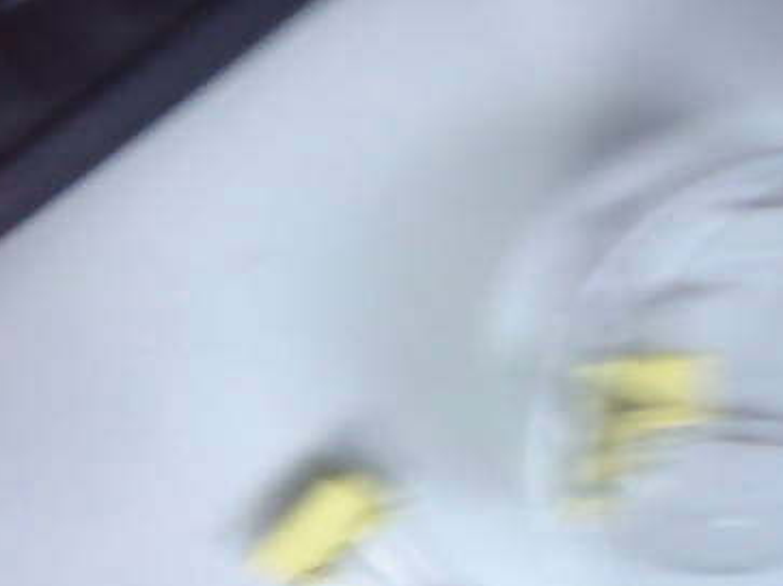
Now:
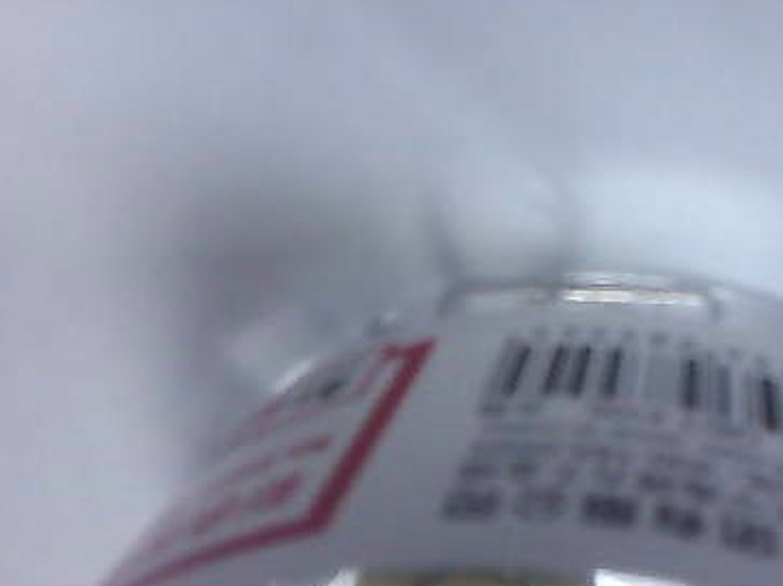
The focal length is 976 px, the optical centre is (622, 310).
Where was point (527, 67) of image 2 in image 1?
[656, 96]
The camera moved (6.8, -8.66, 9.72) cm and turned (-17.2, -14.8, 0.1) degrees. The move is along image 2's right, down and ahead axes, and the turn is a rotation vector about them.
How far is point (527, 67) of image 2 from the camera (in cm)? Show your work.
Match in image 1: (656, 96)
Lens distortion: small
Without the rotation = (656, 96) rotated by (17.2, 14.8, -0.1) degrees = (939, -265)
Shift in x = 939 − 527 = 412 px
Pixels from centre = 939 − 622 = 317 px
Depth = (focal length × move right − pixels from centre × move ahead) ÷ shift = (976 × 6.8 − 317 × 9.72) ÷ 412 = (6636.8 − 3081.24) ÷ 412 = 3555.56 ÷ 412 = 8.6 cm
